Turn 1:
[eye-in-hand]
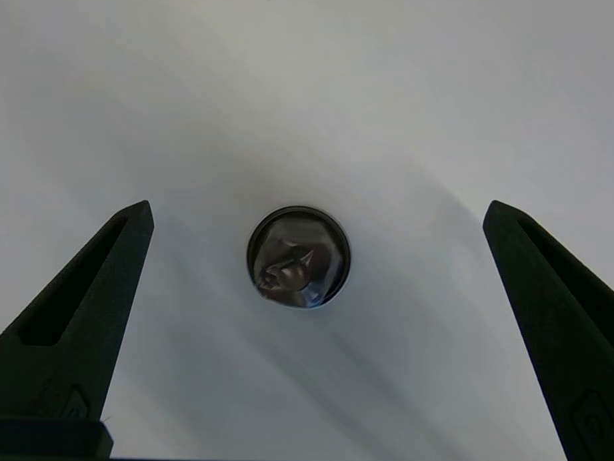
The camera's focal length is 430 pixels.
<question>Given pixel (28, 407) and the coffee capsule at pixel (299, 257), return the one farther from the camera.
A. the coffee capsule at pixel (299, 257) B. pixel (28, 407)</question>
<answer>A</answer>
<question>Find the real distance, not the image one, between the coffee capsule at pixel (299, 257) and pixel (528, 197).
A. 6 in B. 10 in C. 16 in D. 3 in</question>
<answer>D</answer>
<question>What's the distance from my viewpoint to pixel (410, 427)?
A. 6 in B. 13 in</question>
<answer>A</answer>
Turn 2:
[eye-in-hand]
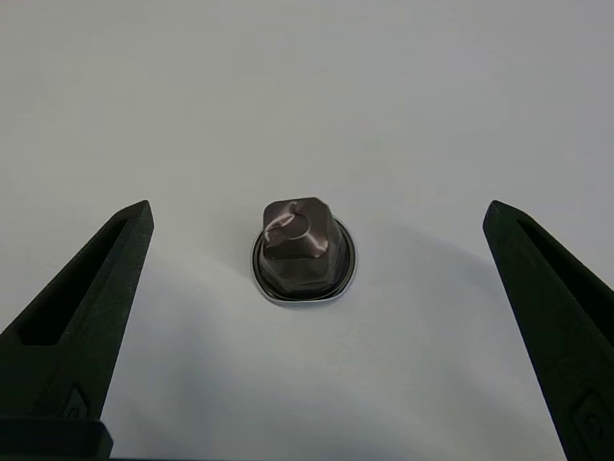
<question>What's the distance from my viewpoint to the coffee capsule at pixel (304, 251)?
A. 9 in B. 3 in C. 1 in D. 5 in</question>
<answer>D</answer>
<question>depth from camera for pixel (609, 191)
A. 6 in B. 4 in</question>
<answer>A</answer>
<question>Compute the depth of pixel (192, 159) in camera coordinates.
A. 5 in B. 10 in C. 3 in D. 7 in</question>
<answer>D</answer>
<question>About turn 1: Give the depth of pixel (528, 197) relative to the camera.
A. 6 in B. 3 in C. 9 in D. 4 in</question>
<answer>A</answer>
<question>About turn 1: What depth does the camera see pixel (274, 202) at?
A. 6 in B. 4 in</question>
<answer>A</answer>
